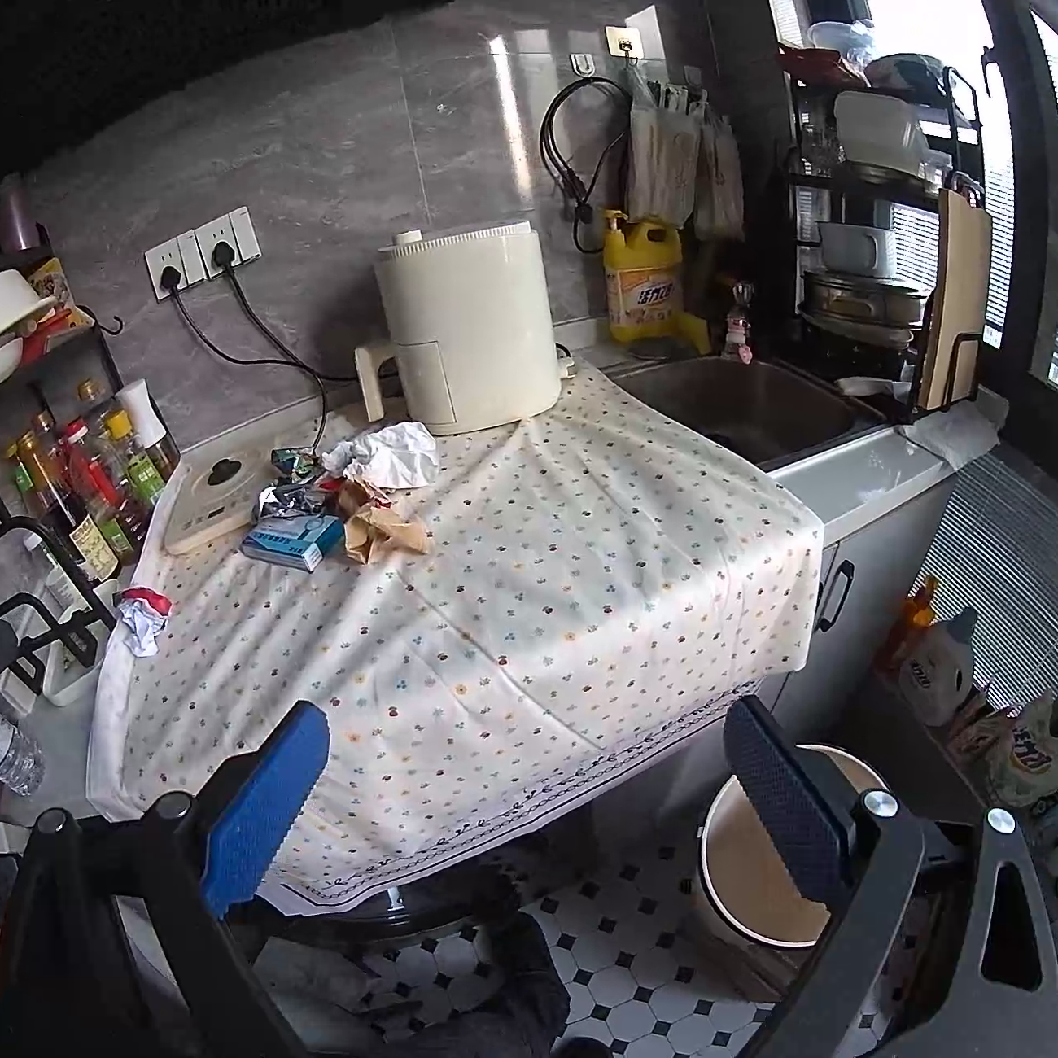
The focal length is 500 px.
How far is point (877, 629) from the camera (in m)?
0.714
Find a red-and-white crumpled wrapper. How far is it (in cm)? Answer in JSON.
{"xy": [142, 619], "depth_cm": 40.1}
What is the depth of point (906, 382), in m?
0.535
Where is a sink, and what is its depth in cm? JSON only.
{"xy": [745, 404], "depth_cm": 75.8}
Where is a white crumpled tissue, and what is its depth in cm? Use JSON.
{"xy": [391, 456], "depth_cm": 52.4}
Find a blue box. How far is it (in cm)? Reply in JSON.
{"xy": [293, 542], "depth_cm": 47.5}
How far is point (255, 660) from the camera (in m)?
0.391
